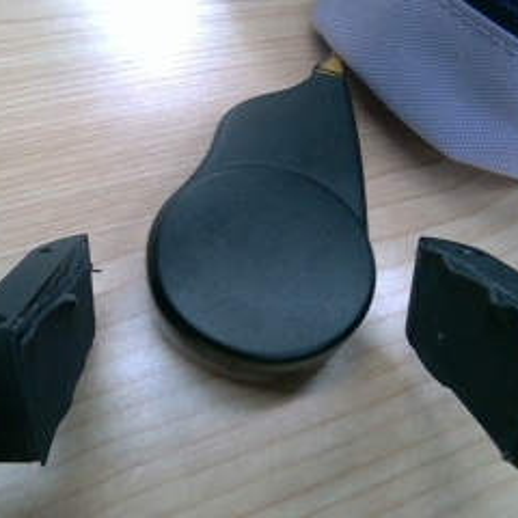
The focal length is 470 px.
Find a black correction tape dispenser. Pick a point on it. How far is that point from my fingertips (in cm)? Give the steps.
Where the fingertips would meet: pixel (245, 290), depth: about 11.4 cm
Black correction tape dispenser: pixel (260, 253), depth: about 9.4 cm
Forward = object depth - fingertip depth = 9.4 - 11.4 = -2.0 cm
Right of the fingertips: about 0.1 cm
Down from the fingertips: about -0.9 cm
Total distance = sqrt(forward^2 + right^2 + down^2) = sqrt((-2.0)^2 + 0.1^2 + (-0.9)^2) = 2.2 cm
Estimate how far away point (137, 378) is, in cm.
10.3
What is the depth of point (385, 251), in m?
0.121
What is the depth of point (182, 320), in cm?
9.3
